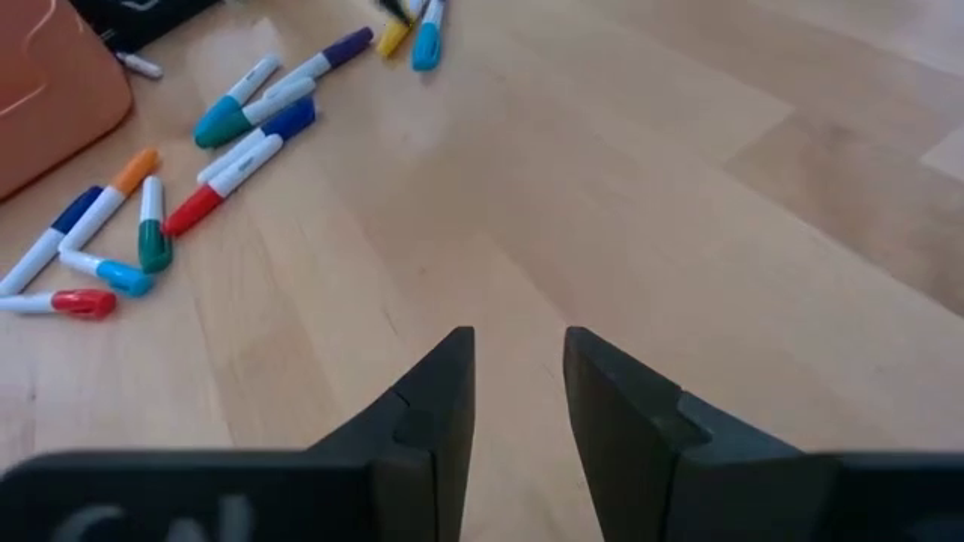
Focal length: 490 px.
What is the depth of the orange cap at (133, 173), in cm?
31.8
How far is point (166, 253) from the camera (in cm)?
27.1
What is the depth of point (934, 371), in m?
0.146
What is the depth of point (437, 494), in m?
0.061
